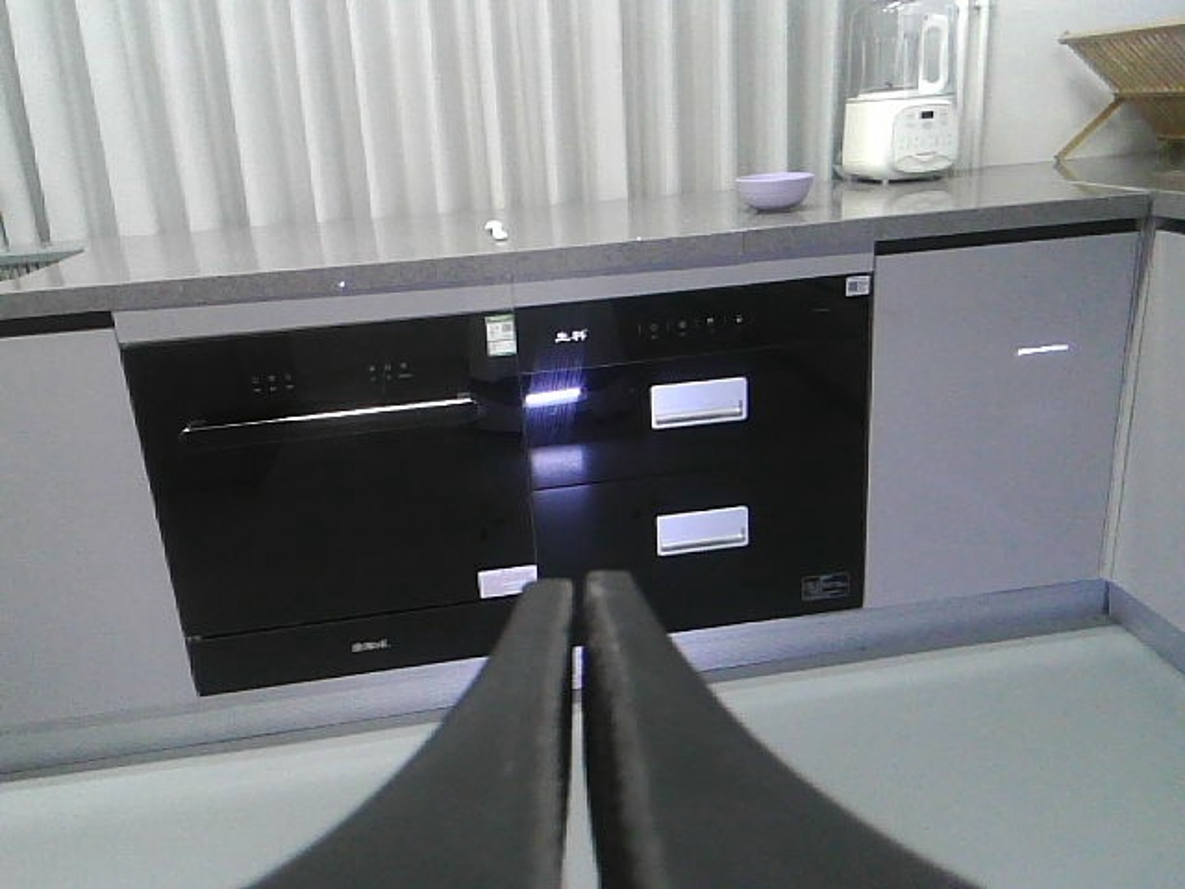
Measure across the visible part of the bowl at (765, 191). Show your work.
Real span ≈ 11.2 cm
Edges: (739, 191), (808, 191)
Apparent span = 808 - 739 = 69 px
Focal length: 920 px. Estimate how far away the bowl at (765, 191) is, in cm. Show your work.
Depth = focal length · real span / apparent span = 920 · 11.2 / 69 = 149.3 cm
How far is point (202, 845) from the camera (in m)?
1.37
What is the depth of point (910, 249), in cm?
146.0
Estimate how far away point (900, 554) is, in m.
1.65
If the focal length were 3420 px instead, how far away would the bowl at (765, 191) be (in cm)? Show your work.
Depth = focal length · real span / apparent span = 3420 · 11.2 / 69 = 555.1 cm
